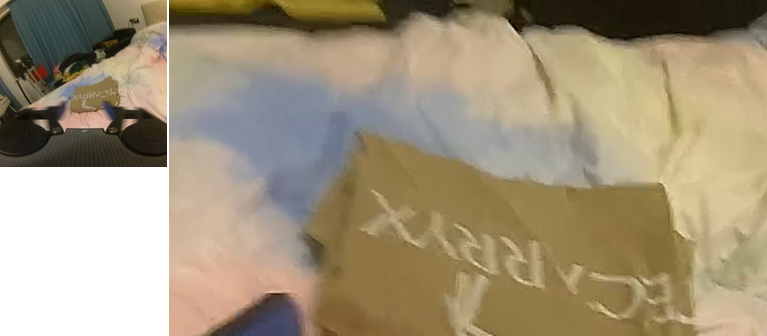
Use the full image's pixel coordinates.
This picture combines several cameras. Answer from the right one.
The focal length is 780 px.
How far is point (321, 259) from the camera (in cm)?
56.3
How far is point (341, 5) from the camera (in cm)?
132.9
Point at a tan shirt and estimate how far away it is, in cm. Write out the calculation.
Location: (513, 278)
Edges: (308, 240), (694, 307)
Span in pixels = √((694 − 308)² + (307 − 240)²) = 392 px
Actual span ≈ 30.8 cm
Depth = focal length × actual span ÷ span in pixels = 780 × 30.8 ÷ 392 = 61.3 cm
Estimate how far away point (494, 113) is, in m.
0.789
